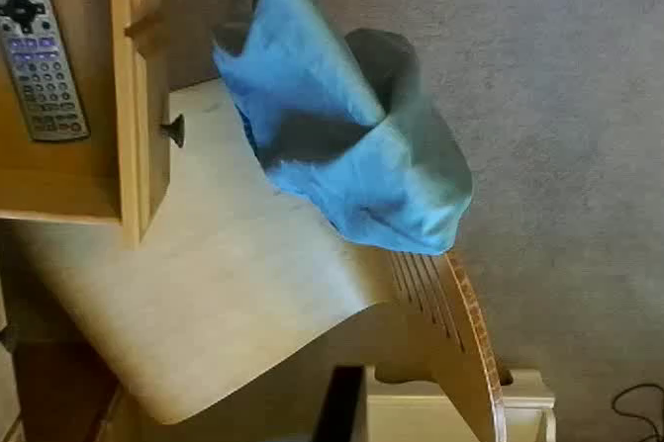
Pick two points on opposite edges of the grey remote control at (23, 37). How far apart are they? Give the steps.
Actual span ≈ 5.4 cm
Edges: (0, 45), (59, 26)
Span in pixels = sqrt((59 - 0)^2 + (45 - 26)^2) = 62 px
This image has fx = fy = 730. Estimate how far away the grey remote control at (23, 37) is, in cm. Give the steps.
Distance from the camera = focal length * actual span / span in pixels = 730 * 5.4 / 62 = 63.6 cm
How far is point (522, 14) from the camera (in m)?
1.31
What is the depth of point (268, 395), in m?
1.58
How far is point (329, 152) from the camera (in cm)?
61.4
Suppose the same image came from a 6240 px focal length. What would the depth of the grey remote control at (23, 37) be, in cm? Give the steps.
Distance from the camera = focal length * actual span / span in pixels = 6240 * 5.4 / 62 = 543.5 cm
